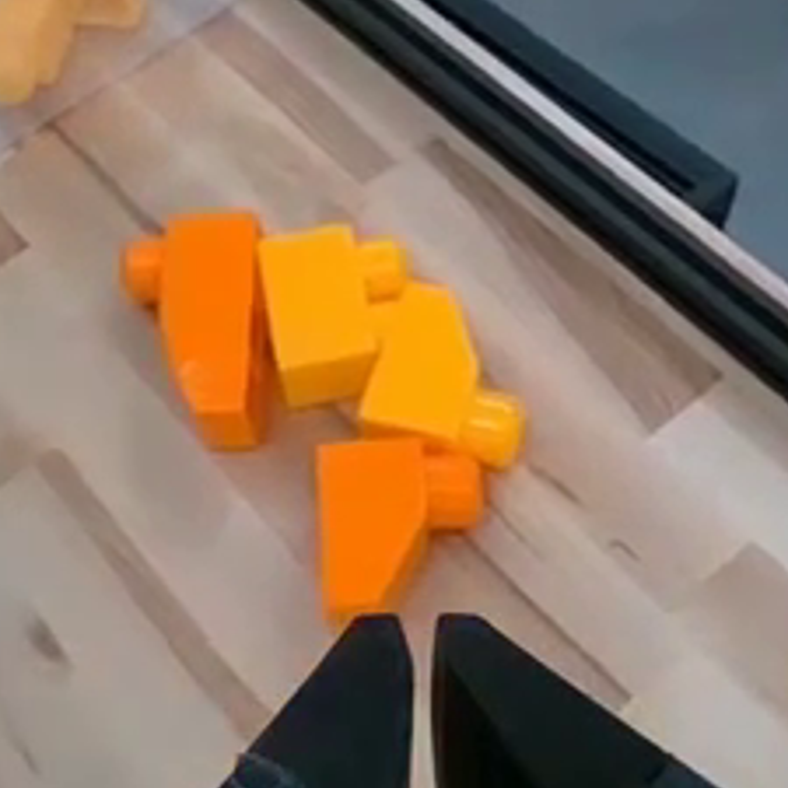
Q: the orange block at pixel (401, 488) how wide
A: About 54 millimeters across.
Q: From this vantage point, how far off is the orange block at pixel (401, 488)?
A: The depth is 402 millimeters.
